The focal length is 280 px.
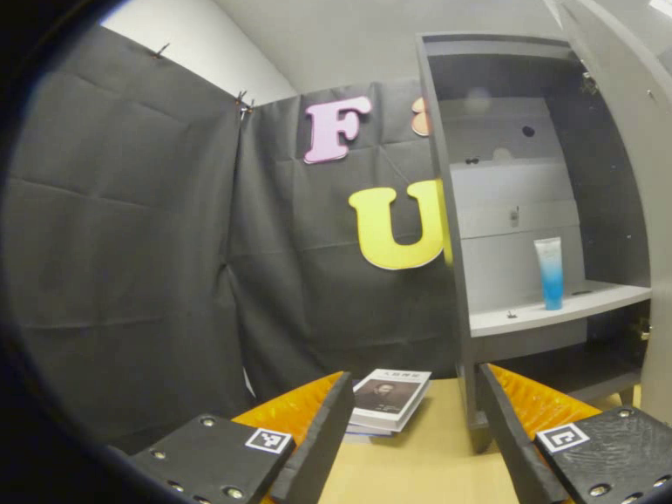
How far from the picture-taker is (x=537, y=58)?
0.345 m

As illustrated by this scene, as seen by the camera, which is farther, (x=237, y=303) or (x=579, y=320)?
(x=237, y=303)

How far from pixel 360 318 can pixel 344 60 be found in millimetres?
2682

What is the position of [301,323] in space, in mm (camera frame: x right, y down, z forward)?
(-152, 325, 1091)

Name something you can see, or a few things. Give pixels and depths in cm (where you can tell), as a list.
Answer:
- wooden table (424,478)
- pale shelf (554,310): 35.9 cm

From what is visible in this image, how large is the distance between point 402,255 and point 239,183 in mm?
798

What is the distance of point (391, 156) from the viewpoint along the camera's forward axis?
1034mm

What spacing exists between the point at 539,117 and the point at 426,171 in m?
0.487

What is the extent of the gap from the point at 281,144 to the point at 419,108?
641mm

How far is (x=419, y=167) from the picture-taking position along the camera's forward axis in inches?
39.04

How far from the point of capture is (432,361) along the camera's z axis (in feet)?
3.024

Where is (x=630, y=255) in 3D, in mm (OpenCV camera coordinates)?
(571, 22, 319)

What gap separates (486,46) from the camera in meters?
0.370

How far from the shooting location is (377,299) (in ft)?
3.258

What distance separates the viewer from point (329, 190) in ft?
3.569

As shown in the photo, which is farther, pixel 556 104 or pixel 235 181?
pixel 235 181

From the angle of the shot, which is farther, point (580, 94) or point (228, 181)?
point (228, 181)

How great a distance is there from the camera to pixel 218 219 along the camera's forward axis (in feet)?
3.628
